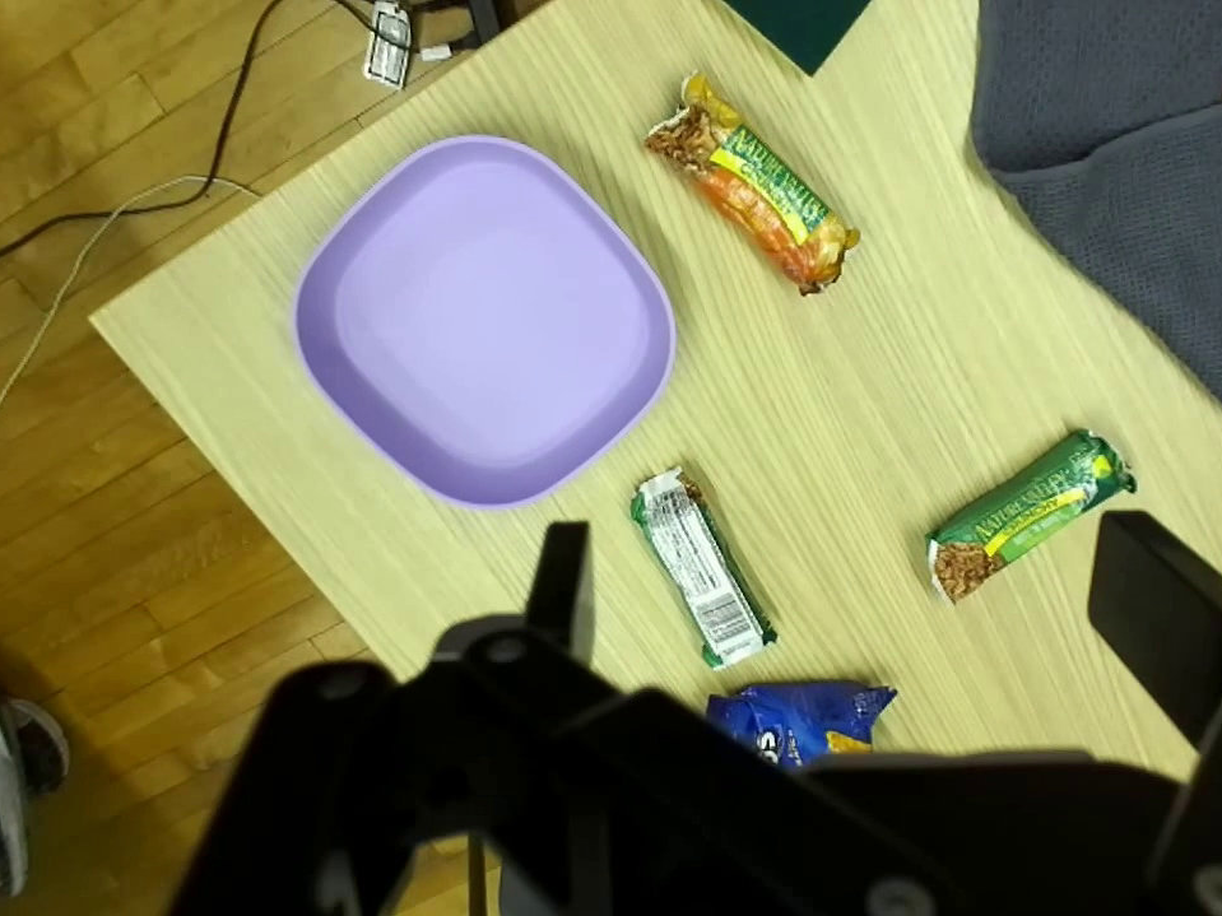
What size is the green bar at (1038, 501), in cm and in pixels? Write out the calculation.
Real size ≈ 13.0 cm
Edges: (927, 571), (1117, 452)
Size in pixels = √((1117 - 927)² + (571 - 452)²) = 224 px
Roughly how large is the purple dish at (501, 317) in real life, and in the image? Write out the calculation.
Real size ≈ 18.5 cm
Edges: (361, 201), (608, 448)
Size in pixels = √((608 - 361)² + (448 - 201)²) = 349 px
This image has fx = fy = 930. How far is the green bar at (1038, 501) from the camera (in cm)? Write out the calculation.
Depth = focal length × real size / size in pixels = 930 × 13.0 / 224 = 54.0 cm
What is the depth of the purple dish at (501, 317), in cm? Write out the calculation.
Depth = focal length × real size / size in pixels = 930 × 18.5 / 349 = 49.3 cm
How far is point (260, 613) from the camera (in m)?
1.41
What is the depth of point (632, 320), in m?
0.53
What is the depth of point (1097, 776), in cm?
9.2
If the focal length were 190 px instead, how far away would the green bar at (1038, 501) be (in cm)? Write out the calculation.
Depth = focal length × real size / size in pixels = 190 × 13.0 / 224 = 11.0 cm
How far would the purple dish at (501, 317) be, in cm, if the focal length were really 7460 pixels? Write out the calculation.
Depth = focal length × real size / size in pixels = 7460 × 18.5 / 349 = 395.4 cm
